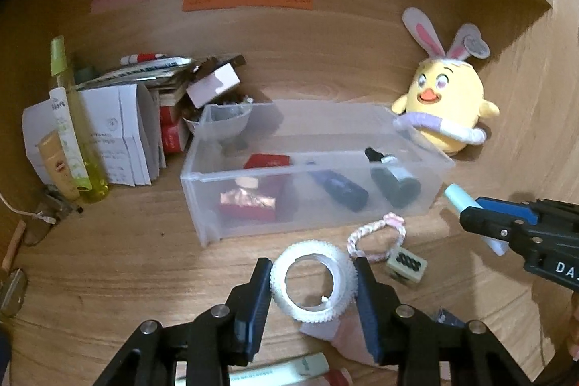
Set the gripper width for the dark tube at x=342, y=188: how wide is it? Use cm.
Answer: 2.3
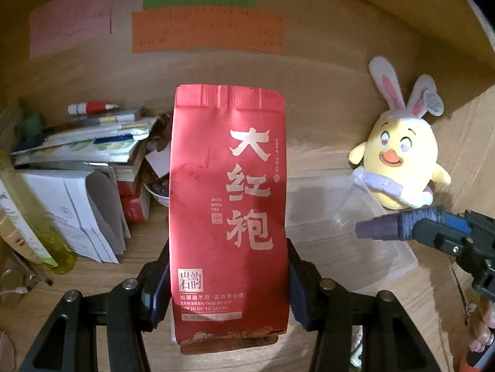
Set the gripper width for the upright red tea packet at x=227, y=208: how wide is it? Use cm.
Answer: 5.3
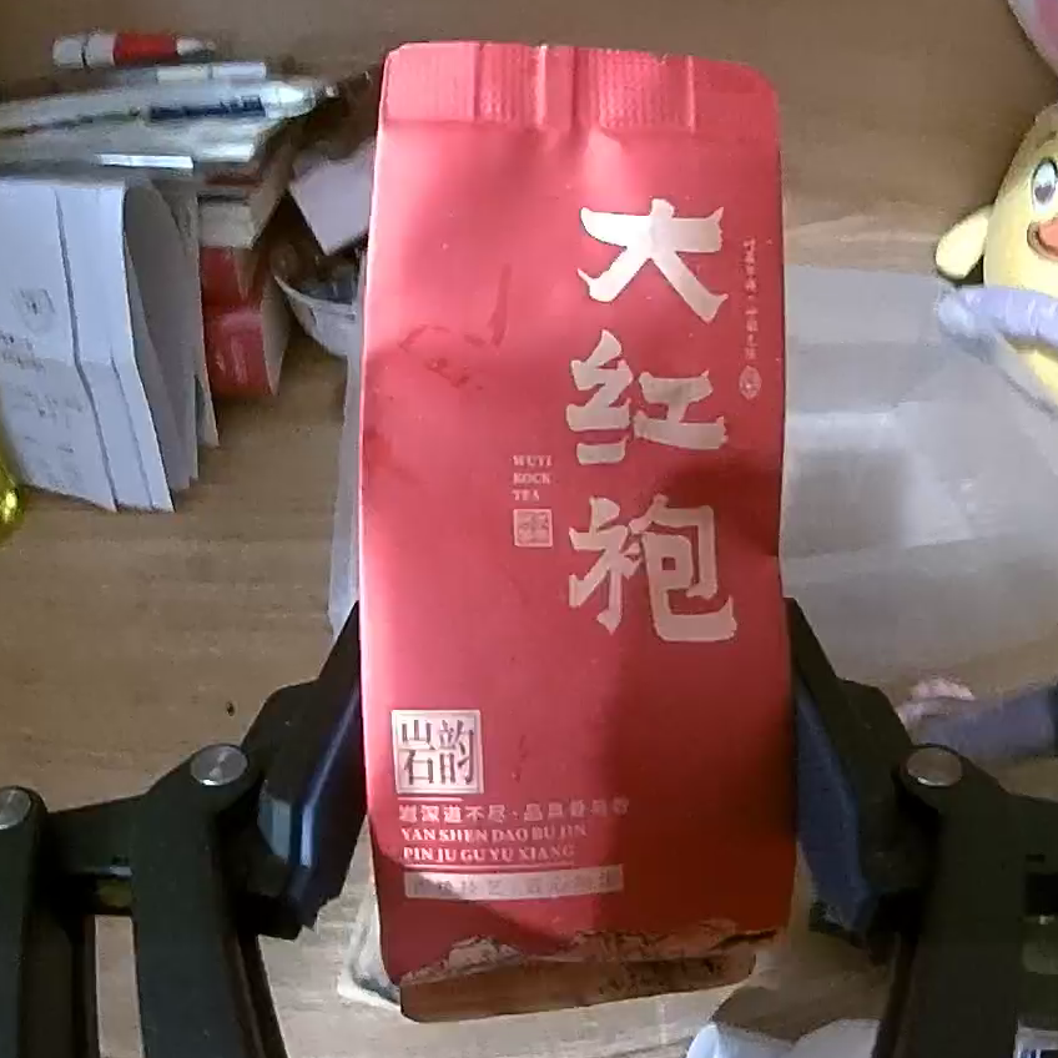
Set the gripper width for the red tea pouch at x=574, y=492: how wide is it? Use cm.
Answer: 5.3
